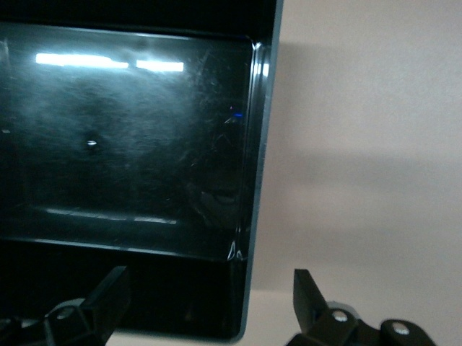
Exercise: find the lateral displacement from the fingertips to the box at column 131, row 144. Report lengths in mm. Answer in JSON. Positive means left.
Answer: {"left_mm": 88}
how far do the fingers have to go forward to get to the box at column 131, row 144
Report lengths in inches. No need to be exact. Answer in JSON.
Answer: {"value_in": 5}
